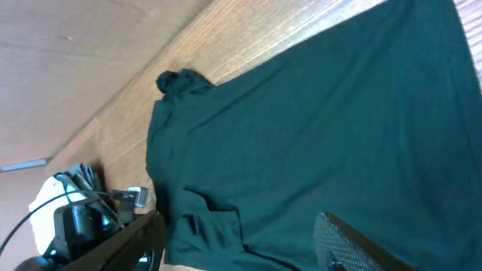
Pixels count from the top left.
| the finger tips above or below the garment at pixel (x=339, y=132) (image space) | below |
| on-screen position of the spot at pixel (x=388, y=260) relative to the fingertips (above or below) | below |
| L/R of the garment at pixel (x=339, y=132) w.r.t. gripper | right |
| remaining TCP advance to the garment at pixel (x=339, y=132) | 270 millimetres |
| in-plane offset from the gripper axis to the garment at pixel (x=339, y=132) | 152 millimetres right; 82 millimetres down |
